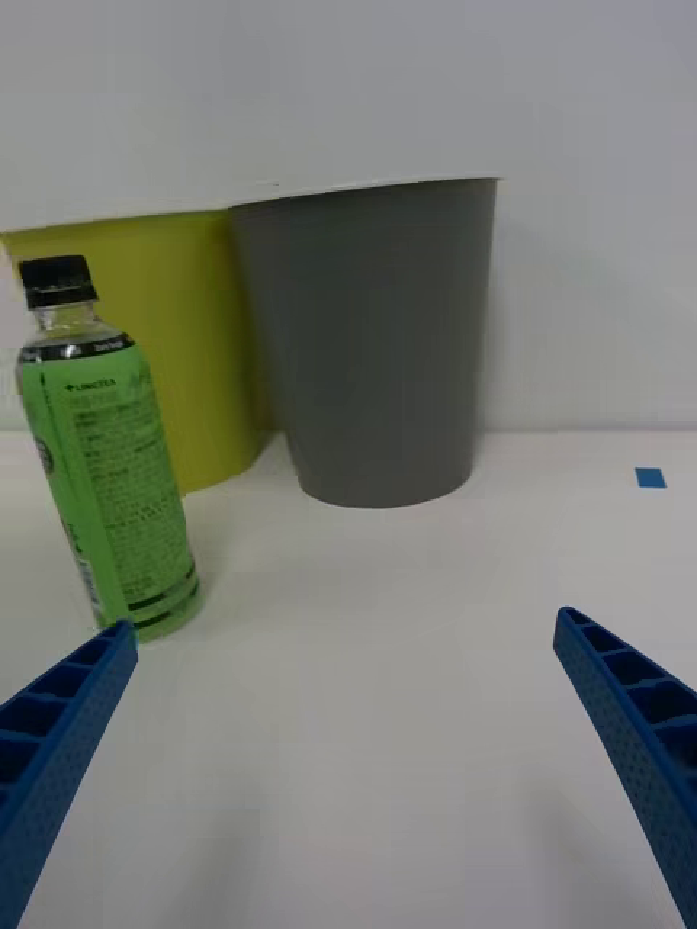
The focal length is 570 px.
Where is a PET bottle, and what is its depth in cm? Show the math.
Position in the image: (108, 472)
Endpoints: (51, 258), (152, 637)
Span in the image = √((152 - 51)² + (637 - 258)²) = 392 px
Real span ≈ 20.4 cm
Distance from the camera = focal length · real span / span in the image = 570 · 20.4 / 392 = 29.7 cm
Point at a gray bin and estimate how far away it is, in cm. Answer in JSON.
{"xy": [378, 340], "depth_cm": 38.5}
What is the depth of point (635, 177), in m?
0.457
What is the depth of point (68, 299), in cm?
26.5
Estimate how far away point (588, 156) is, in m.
0.458
